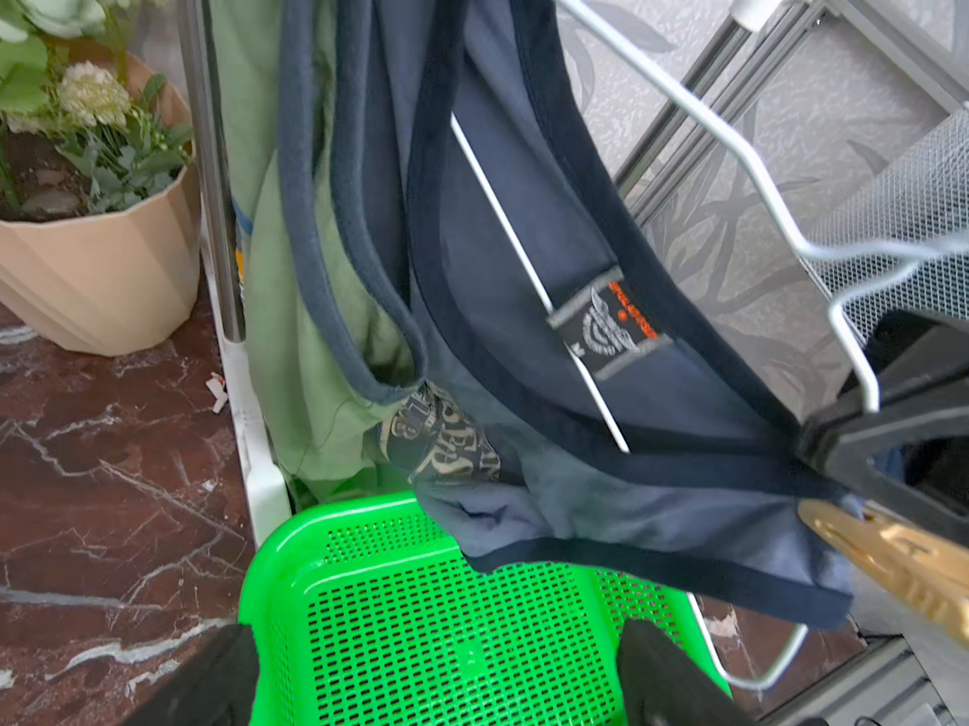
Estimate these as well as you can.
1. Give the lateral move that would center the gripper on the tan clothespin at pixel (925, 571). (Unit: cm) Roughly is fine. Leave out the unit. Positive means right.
17
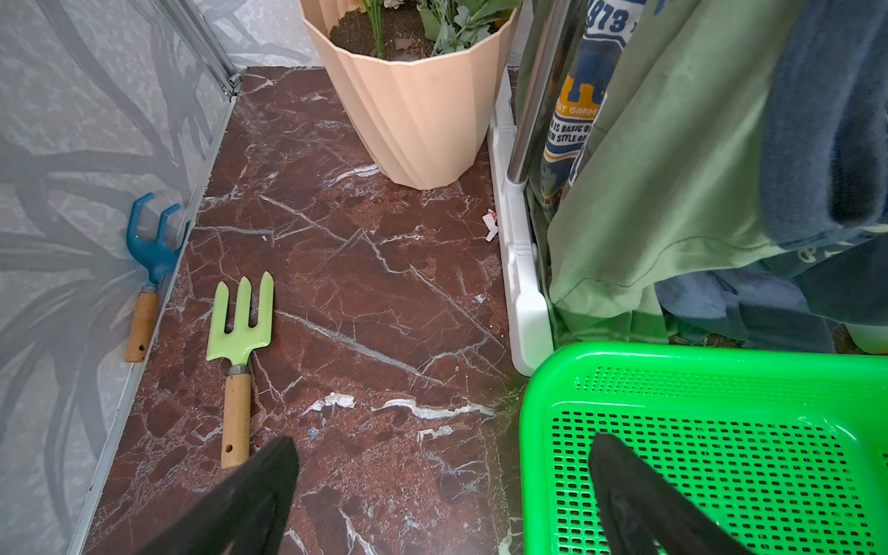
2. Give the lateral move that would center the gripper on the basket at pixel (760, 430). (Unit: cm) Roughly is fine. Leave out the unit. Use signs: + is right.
31
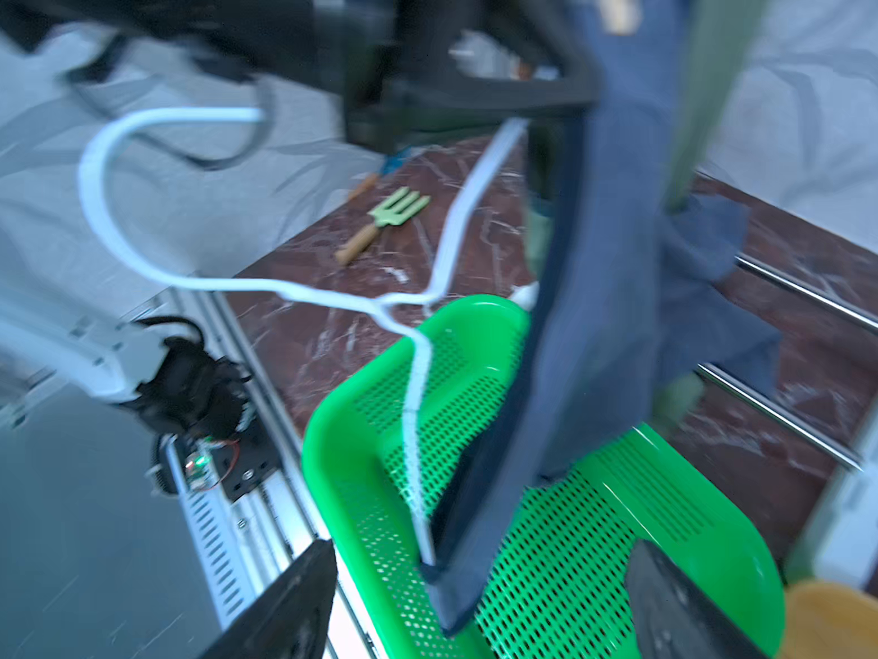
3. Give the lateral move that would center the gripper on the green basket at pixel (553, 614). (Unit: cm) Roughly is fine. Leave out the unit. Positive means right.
7
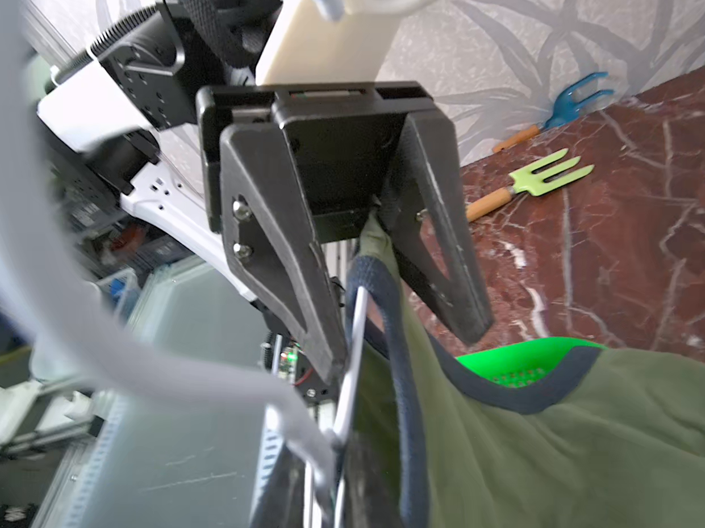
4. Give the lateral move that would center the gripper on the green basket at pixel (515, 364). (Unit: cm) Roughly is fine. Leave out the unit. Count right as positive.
16
